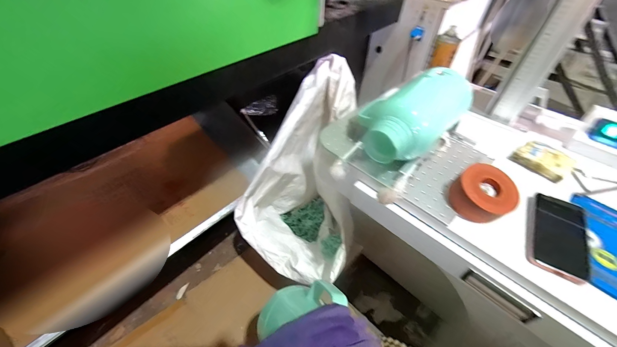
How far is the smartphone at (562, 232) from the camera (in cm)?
45.1
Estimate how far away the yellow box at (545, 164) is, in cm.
56.5
